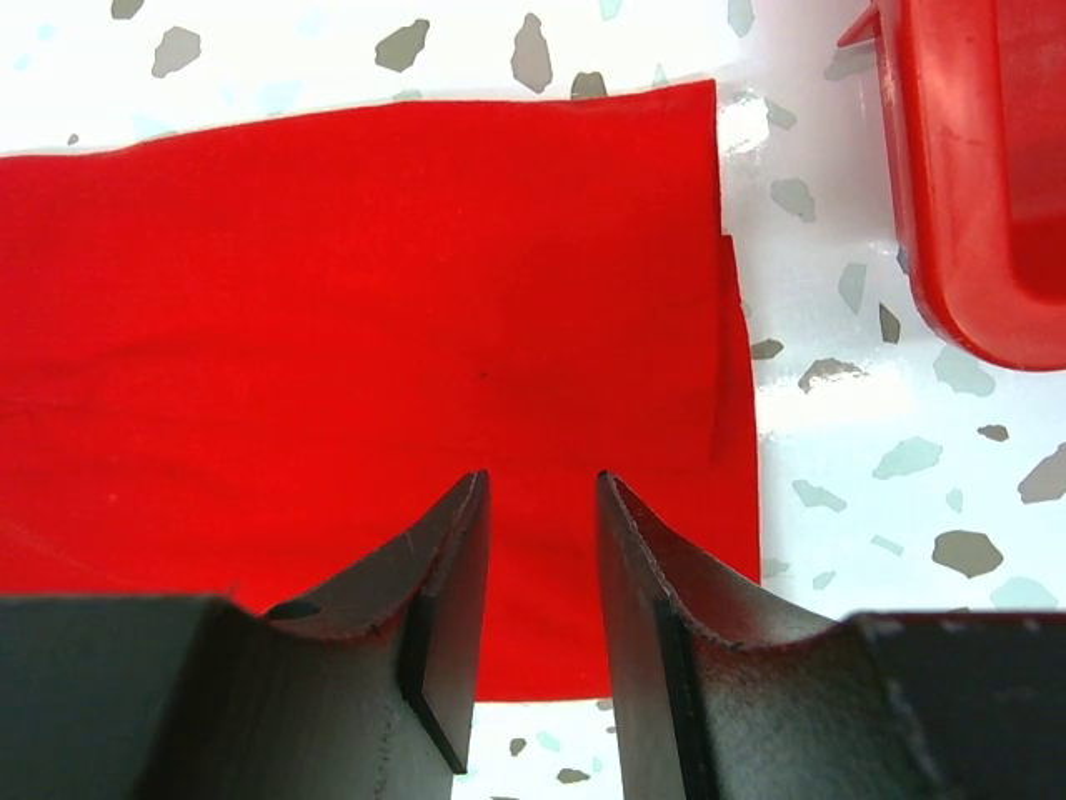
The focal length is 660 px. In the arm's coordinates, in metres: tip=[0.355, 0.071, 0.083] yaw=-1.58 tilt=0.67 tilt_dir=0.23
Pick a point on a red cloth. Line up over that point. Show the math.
Red cloth: at (278, 325)
Going straight down, the gripper lands at: (580, 420)
Error right in the picture ~ -0.103 m
Error up in the picture ~ 0.029 m
Picture right, in the arm's axes = (cos(yaw), sin(yaw)) = (cos(-1.58), sin(-1.58)) = (-0.009, -1.000)
Picture up, in the arm's axes = (-sin(yaw), cos(yaw)) = (1.000, -0.009)
Move = error right * picture right + error up * picture up = -0.103 * (-0.009, -1.000) + 0.029 * (1.000, -0.009) = (0.030, 0.103) m
Target = tip + move = (0.355, 0.071) + (0.030, 0.103) = (0.385, 0.174) m
Distance to move = sqrt(0.030**2 + 0.103**2) = 0.107 m
Lined up before moving (within 0.02 m)? 0.107 >= 0.02, so no
